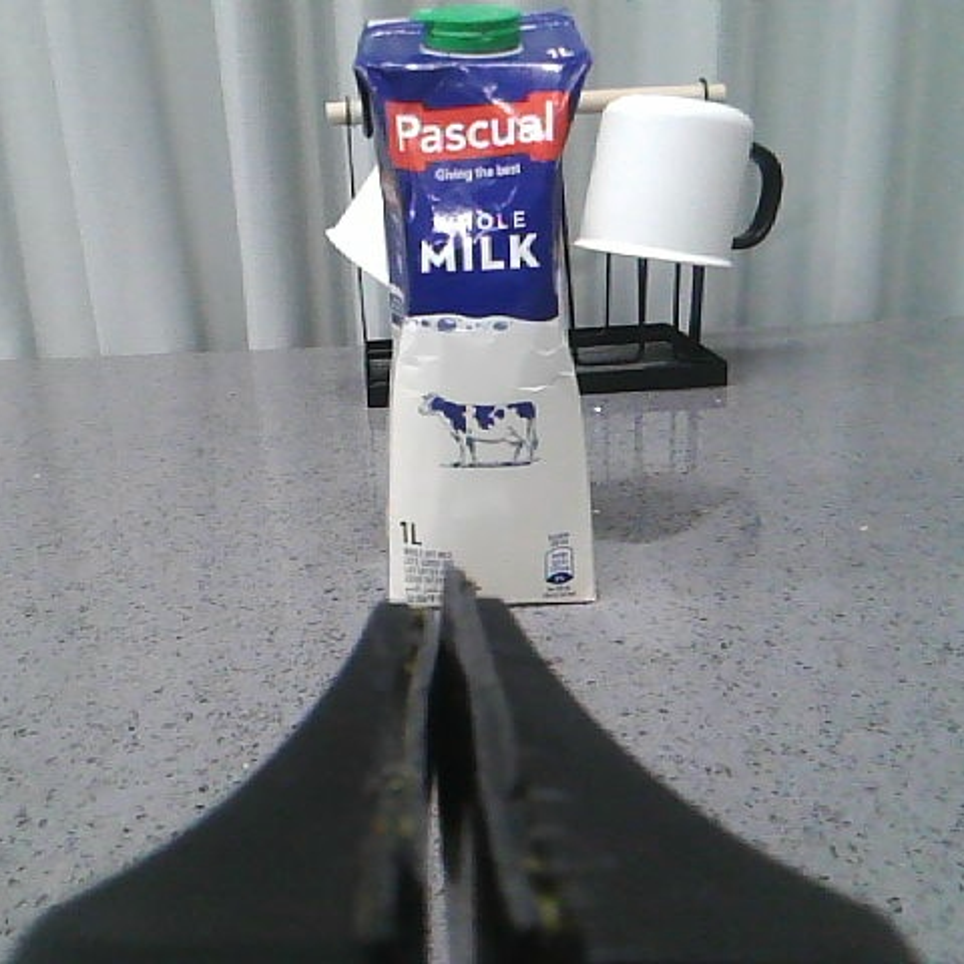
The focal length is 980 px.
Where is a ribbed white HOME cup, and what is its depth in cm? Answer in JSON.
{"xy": [671, 155], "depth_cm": 54.3}
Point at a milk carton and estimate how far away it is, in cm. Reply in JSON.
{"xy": [470, 89], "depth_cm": 29.7}
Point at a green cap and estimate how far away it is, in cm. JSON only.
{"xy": [444, 35], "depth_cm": 30.2}
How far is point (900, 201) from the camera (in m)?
0.765
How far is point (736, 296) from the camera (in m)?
0.787
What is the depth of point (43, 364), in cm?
76.6
